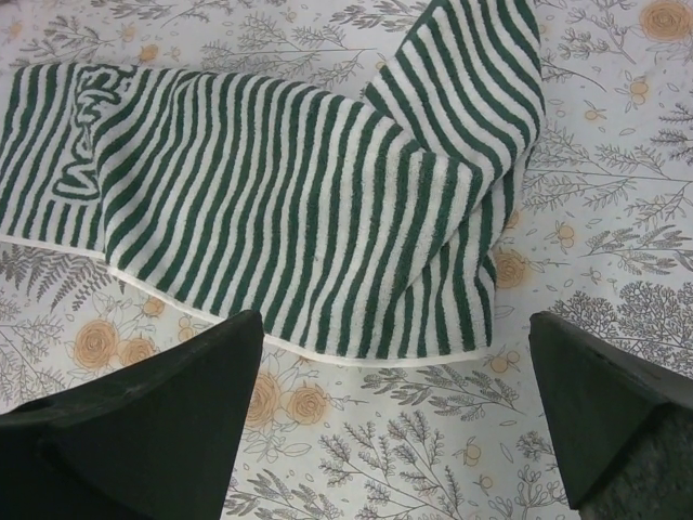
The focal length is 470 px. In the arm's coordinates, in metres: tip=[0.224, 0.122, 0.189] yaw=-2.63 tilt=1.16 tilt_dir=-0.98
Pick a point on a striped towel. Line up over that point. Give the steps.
Striped towel: at (260, 194)
Where the gripper would land: (440, 359)
Offset right in the image ≈ -0.143 m
Offset up in the image ≈ 0.132 m
Image right, in the arm's axes = (cos(yaw), sin(yaw)) = (cos(-2.63), sin(-2.63)) = (-0.872, -0.490)
Image up, in the arm's axes = (-sin(yaw), cos(yaw)) = (0.490, -0.872)
Move = offset right * image right + offset up * image up = -0.143 * (-0.872, -0.490) + 0.132 * (0.490, -0.872) = (0.189, -0.045) m
New position = tip + move = (0.224, 0.122) + (0.189, -0.045) = (0.413, 0.077) m
Distance to move = sqrt(0.189^2 + (-0.045)^2) = 0.194 m
Already lined up (within 0.02 m)? 0.194 >= 0.02, so no
